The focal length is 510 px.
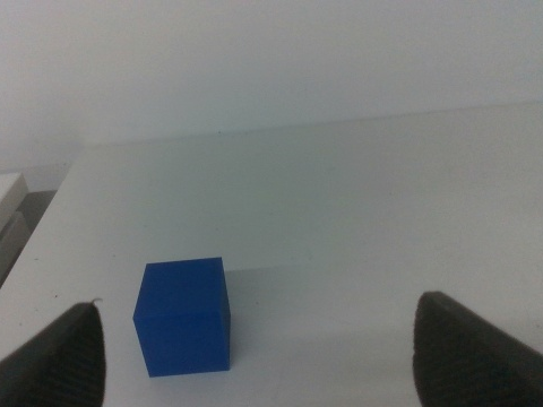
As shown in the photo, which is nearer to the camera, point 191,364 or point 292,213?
point 191,364

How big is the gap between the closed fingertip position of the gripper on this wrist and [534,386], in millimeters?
58

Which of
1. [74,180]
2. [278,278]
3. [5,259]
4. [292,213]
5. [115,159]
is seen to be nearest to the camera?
[278,278]

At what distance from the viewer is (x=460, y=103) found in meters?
0.625

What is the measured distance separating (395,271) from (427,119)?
287mm

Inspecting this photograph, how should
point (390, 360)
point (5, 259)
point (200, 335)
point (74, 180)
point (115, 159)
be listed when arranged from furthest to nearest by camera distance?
point (115, 159) → point (74, 180) → point (5, 259) → point (390, 360) → point (200, 335)

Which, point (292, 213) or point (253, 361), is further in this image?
point (292, 213)

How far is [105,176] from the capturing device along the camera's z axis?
0.551 m

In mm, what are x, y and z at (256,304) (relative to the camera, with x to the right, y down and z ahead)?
(-11, 72, 363)

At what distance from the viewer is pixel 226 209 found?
1.560ft

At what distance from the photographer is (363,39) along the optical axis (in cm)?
57.4

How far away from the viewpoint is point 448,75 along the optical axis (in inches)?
23.79

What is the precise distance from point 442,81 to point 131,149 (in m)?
0.372

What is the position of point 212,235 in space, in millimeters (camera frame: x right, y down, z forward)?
(-51, 28, 441)

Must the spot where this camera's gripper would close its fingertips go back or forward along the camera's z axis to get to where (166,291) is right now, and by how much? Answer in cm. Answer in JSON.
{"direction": "forward", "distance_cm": 18.1}

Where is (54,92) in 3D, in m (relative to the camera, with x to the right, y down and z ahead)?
(-0.250, -0.129, 0.582)

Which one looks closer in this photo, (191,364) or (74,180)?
(191,364)

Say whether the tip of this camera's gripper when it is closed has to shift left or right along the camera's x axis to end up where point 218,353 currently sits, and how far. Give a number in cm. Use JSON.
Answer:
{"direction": "left", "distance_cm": 2.8}

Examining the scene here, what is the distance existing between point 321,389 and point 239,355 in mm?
56

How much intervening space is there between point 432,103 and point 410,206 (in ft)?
0.705

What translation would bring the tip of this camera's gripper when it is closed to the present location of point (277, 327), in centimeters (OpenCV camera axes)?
(0.7, 5.2, 22.4)

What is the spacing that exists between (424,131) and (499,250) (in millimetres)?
220

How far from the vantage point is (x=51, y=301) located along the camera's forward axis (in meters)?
0.381

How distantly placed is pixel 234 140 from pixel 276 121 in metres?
0.057

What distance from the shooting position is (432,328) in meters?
0.110

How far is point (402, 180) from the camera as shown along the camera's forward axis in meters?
0.498

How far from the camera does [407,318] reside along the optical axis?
0.344 metres
